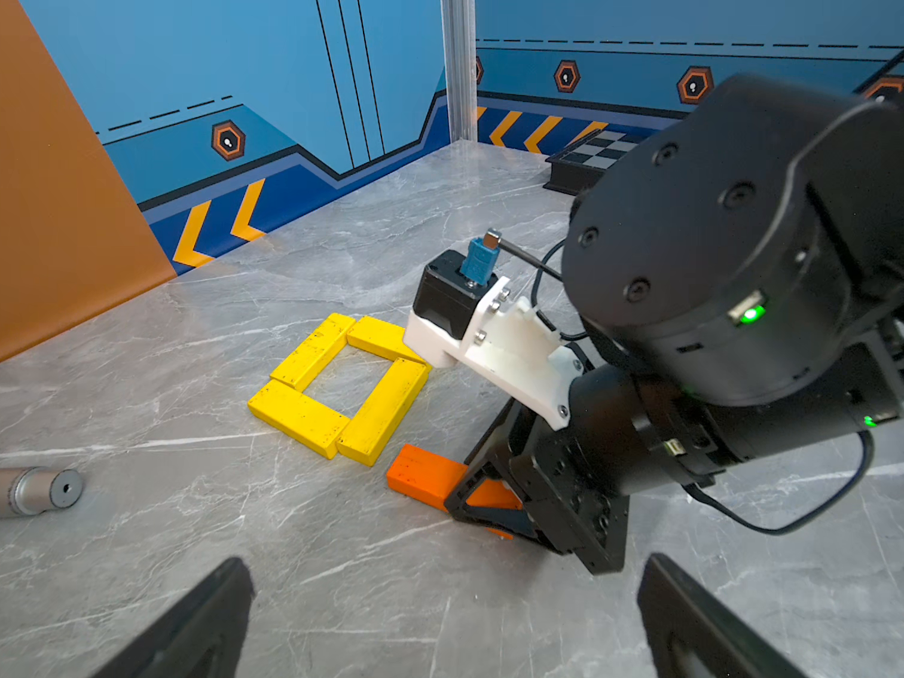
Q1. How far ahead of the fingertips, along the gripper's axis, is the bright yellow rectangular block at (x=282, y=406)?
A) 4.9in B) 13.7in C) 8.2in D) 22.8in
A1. C

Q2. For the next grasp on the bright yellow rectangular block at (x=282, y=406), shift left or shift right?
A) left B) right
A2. A

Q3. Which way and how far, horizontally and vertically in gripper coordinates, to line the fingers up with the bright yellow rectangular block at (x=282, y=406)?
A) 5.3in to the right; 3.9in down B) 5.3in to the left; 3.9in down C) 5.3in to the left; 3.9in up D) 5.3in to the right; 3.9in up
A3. B

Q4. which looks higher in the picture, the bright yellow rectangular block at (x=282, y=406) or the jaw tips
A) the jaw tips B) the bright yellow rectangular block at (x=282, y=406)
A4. B

